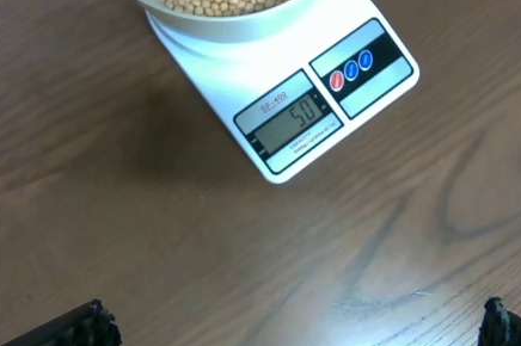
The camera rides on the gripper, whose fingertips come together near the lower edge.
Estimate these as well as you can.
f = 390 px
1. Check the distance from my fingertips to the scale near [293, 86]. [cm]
23.3 cm
